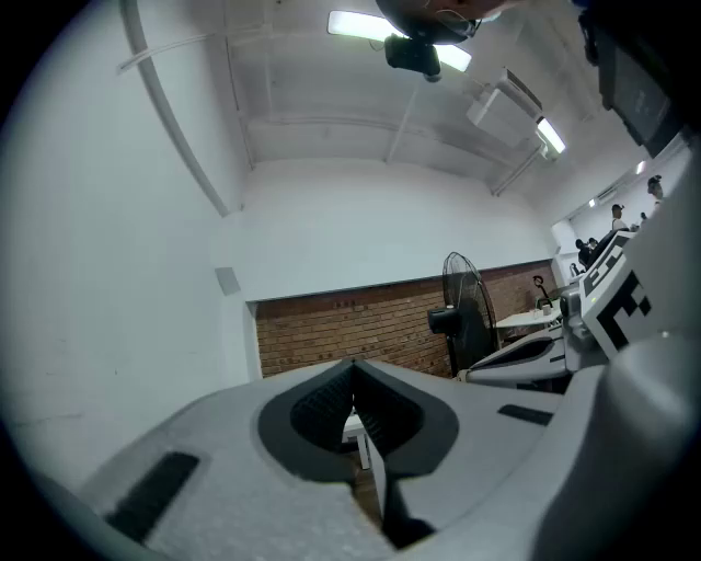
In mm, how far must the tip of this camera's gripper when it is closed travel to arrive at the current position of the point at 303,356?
1352

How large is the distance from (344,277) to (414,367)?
3.422 ft

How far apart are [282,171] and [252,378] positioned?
6.971 ft

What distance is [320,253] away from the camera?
1.399 metres

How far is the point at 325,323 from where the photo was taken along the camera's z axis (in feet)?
4.533

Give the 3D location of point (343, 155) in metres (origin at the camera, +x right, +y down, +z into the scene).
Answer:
(-0.099, -1.676, 1.890)

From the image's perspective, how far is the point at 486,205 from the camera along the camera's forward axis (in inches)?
86.26

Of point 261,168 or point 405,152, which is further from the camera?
point 405,152

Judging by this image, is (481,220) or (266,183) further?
(481,220)

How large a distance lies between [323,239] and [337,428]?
4.786 ft

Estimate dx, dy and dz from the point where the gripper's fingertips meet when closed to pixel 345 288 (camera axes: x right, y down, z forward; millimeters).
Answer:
(-51, 13, 1242)

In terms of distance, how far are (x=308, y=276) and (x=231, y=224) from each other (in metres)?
0.797

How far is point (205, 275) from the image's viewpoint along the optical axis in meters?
0.916

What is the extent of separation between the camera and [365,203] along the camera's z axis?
1.666m

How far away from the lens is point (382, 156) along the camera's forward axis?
1.976 meters

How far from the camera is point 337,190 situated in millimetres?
1674

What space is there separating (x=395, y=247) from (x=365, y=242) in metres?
0.307

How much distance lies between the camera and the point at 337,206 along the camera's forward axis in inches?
62.72

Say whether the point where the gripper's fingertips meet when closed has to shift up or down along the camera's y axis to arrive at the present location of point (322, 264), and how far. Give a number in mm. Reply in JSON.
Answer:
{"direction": "up", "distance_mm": 189}

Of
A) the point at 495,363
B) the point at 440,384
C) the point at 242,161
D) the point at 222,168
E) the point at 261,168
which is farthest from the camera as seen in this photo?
the point at 261,168

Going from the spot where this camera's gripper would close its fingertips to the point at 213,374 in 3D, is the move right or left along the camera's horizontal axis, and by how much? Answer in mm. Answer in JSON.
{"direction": "left", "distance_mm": 868}

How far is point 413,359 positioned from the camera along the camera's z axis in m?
1.383

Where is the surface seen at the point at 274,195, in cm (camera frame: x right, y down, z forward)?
(-80.0, -89.3, 153.0)

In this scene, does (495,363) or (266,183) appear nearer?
(495,363)

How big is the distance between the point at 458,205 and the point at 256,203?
255.9 cm

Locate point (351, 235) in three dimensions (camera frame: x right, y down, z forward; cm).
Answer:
(0.2, -42.6, 150.6)

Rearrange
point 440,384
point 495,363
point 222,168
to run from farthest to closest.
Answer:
1. point 222,168
2. point 495,363
3. point 440,384
